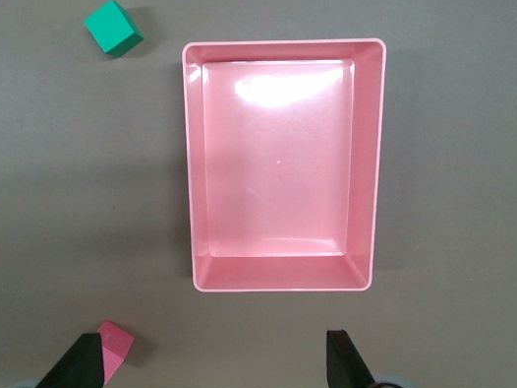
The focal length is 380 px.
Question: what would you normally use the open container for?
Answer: it's normally used for holding or storing small items.

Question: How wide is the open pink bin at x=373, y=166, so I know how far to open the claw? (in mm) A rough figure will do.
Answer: Edge to edge, the open pink bin at x=373, y=166 spans 244 millimeters.

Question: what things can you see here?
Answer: there's a pink bin, a green block, a pink block and two black gripper fingers on a grey surface.

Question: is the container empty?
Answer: yes, there's nothing inside it.

